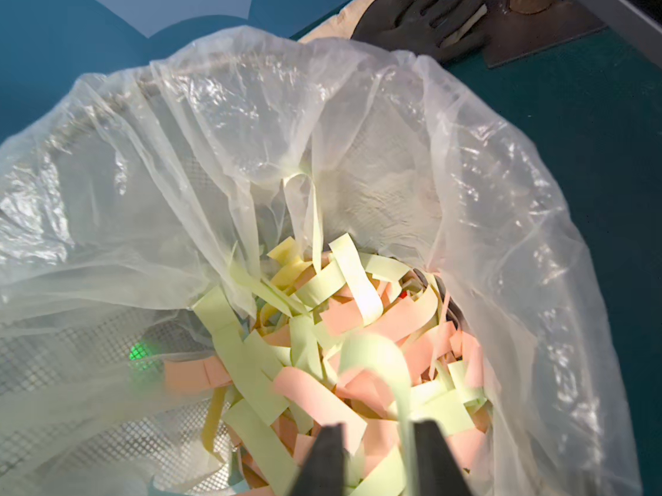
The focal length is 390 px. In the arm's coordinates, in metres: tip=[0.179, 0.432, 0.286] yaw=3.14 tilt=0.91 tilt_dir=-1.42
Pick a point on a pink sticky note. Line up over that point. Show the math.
Pink sticky note: at (296, 384)
Going straight down, the gripper lands at: (372, 448)
Gap right in the picture ~ -0.086 m
Gap up in the picture ~ 0.027 m
Picture right, in the arm's axes = (cos(yaw), sin(yaw)) = (cos(3.14), sin(3.14)) = (-1.000, 0.002)
Picture up, in the arm's axes = (-sin(yaw), cos(yaw)) = (-0.002, -1.000)
Move = gap right * picture right + gap up * picture up = -0.086 * (-1.000, 0.002) + 0.027 * (-0.002, -1.000) = (0.086, -0.027) m
Goal = tip + move = (0.179, 0.432) + (0.086, -0.027) = (0.265, 0.405) m
Length of the move = sqrt(0.086**2 + (-0.027)**2) = 0.090 m
Lined up to begin with (within 0.02 m)? 0.090 >= 0.02, so no
